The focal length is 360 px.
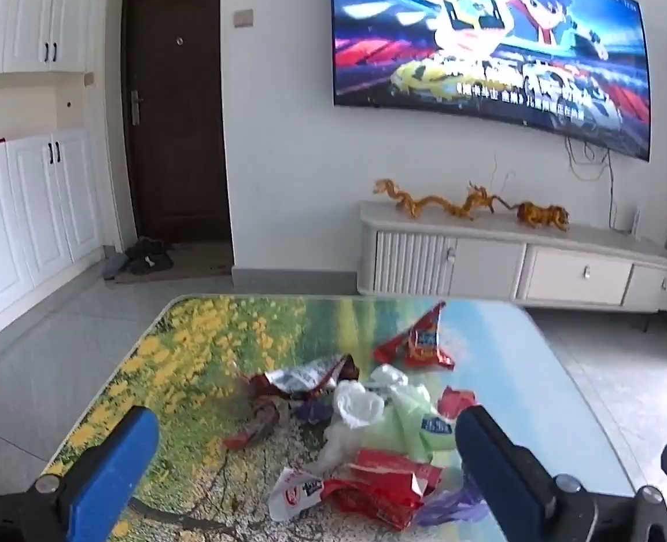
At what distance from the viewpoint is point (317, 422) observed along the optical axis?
1.041 feet

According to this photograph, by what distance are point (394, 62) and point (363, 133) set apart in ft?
1.074

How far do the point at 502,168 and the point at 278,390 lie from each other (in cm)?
142.4

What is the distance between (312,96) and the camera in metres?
1.326

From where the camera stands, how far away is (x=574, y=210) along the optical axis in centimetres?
140.2

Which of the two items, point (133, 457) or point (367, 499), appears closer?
point (133, 457)

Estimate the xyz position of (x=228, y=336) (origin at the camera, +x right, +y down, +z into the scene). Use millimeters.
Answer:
(-142, 88, 461)

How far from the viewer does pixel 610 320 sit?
4.575ft

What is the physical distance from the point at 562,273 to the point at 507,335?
1.030 metres

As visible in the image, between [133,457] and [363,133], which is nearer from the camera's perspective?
[133,457]

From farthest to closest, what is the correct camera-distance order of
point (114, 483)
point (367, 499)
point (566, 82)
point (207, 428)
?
point (566, 82)
point (207, 428)
point (367, 499)
point (114, 483)

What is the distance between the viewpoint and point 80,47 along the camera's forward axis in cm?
148.7

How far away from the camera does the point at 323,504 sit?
0.237 metres

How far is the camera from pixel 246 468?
268 mm

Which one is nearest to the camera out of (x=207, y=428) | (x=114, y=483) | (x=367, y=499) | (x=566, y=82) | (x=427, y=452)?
(x=114, y=483)

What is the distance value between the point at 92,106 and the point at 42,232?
0.900m

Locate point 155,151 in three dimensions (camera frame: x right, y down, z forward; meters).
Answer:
(-1.164, -0.824, 2.074)

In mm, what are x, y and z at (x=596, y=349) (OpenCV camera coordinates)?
(1132, 300, 1184)

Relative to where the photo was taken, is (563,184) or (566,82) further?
(563,184)

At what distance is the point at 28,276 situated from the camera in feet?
4.578

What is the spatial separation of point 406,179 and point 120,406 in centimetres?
132.4

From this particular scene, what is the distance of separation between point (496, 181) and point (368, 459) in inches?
55.93

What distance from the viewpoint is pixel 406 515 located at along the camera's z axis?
203 millimetres
